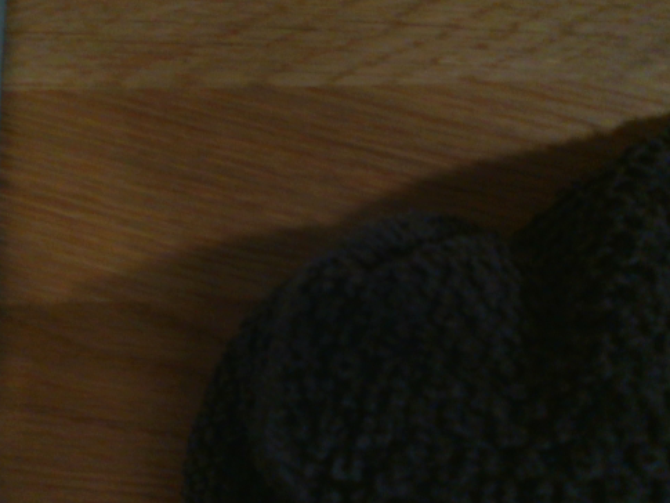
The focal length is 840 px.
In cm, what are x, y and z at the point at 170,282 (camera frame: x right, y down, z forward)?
(-3.6, 0.7, 18.1)

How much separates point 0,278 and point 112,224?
0.026 meters

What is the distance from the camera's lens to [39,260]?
18.0cm

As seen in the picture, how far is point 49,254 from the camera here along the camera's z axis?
18.0 cm

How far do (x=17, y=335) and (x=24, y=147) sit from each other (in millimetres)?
41

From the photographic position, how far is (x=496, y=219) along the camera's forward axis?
0.607 feet

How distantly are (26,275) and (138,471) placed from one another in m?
0.048

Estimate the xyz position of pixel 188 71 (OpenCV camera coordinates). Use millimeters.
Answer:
(-33, -41, 186)

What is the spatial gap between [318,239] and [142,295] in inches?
1.57

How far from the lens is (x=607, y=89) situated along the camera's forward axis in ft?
0.621

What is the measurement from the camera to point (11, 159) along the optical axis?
0.598 ft

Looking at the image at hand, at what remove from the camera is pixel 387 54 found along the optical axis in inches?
7.42

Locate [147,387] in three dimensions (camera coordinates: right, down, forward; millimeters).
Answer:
(-40, 29, 178)

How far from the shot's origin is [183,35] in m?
0.187

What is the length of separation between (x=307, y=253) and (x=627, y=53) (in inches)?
3.33

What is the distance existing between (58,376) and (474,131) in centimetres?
10.5

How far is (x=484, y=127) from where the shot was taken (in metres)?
0.187

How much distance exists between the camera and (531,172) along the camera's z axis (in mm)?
187
